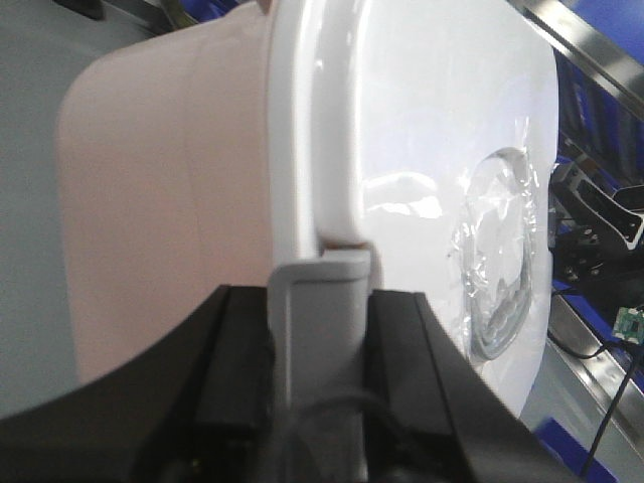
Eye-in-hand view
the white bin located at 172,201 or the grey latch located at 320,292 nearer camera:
the grey latch
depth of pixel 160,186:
5.8 inches
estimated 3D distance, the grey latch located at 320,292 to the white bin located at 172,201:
2.6 inches
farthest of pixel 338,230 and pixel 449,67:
pixel 449,67
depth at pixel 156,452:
2.5 inches
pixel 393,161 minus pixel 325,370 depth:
1.0 inches
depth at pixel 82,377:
7.6 inches
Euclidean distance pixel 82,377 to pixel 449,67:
6.8 inches
